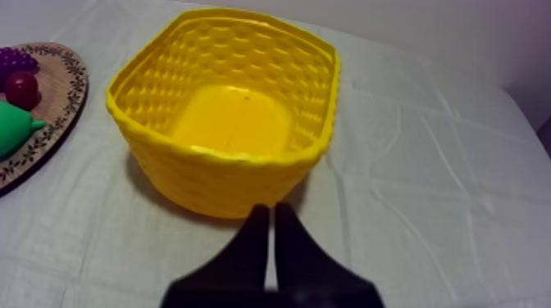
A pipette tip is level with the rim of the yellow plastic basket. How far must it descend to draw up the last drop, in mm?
103 mm.
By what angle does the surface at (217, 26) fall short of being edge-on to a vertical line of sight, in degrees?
5°.
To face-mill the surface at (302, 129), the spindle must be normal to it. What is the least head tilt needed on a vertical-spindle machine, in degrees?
73°.
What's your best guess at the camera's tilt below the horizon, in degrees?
47°.
